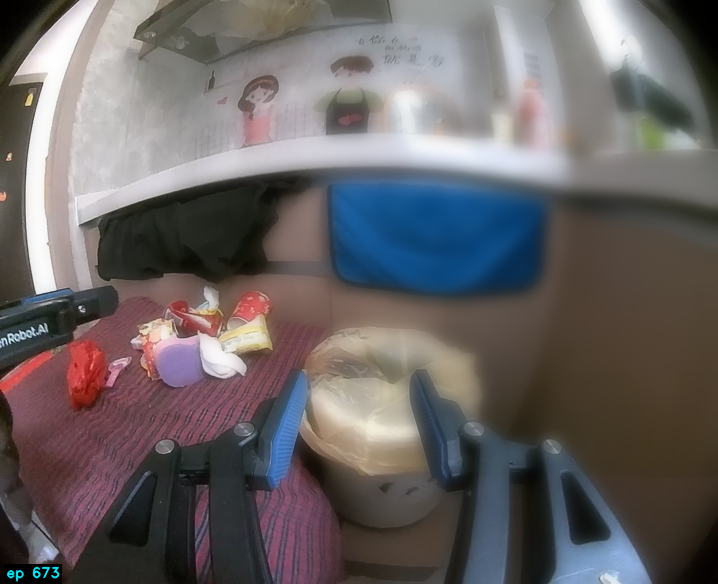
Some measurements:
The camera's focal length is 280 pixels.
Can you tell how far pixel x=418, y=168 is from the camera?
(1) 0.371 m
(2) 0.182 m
(1)
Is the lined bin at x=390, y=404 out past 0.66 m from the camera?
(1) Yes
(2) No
(2)
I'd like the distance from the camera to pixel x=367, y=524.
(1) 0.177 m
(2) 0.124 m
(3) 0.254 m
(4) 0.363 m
(4)
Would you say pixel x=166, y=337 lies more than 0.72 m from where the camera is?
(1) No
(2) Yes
(1)
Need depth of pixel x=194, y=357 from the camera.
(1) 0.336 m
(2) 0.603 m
(1)
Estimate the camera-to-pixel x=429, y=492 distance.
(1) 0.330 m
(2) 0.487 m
(1)
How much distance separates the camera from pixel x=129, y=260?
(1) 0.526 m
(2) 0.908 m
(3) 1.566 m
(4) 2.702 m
(1)
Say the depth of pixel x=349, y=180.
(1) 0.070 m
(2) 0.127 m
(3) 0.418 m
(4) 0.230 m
(3)
